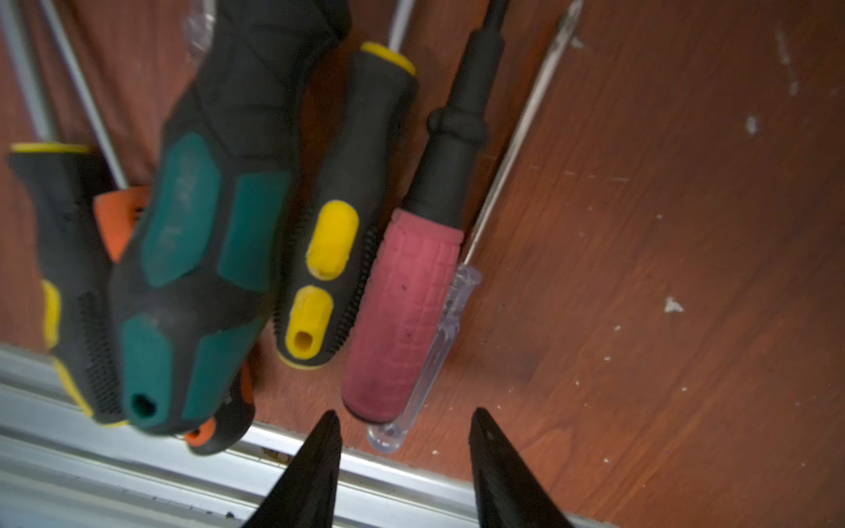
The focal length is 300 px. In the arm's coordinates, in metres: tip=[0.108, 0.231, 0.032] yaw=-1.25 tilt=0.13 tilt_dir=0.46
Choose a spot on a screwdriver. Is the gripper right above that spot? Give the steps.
Screwdriver: pixel (336, 233)
Where the gripper would land: (404, 372)
Error right in the picture ≈ -0.017 m
Error up in the picture ≈ 0.058 m
Picture right, in the arm's axes = (cos(yaw), sin(yaw)) = (cos(-1.25), sin(-1.25)) = (0.315, -0.949)
Picture up, in the arm's axes = (-sin(yaw), cos(yaw)) = (0.949, 0.315)
Move = error right × picture right + error up × picture up = -0.017 × (0.315, -0.949) + 0.058 × (0.949, 0.315) = (0.050, 0.034) m
Goal = tip + move = (0.108, 0.231) + (0.050, 0.034) = (0.158, 0.265) m
Distance to move = √(0.050² + 0.034²) = 0.060 m
Lined up (within 0.02 m)? 0.060 ≥ 0.02, so no
